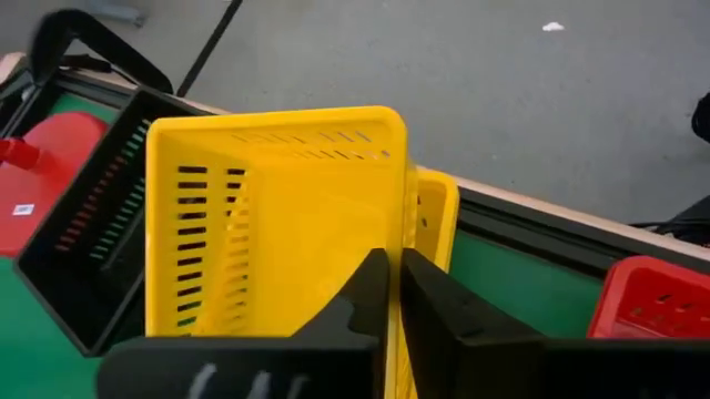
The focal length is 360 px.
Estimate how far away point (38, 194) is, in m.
0.302
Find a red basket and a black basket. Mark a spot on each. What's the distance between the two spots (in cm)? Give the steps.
Red basket: pixel (655, 303), depth ≈ 13.7 cm
Black basket: pixel (80, 262), depth ≈ 26.0 cm
Offset across the image ≈ 31.6 cm
Depth offset = 26.0 − 13.7 = 12.3 cm
Total distance = √(offset across the image² + depth offset²) = √(31.6² + 12.3²) = 33.9 cm
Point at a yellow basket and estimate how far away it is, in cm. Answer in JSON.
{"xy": [282, 187], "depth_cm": 15.6}
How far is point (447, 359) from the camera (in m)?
0.063
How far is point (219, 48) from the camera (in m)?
1.670
